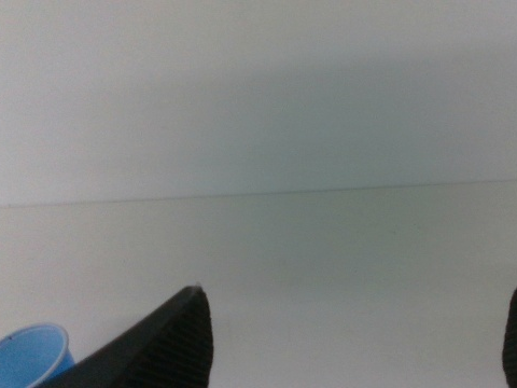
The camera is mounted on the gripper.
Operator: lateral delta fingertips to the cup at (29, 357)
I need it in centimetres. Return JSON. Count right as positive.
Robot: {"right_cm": -25.1}
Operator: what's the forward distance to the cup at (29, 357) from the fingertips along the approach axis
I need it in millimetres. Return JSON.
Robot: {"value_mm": 223}
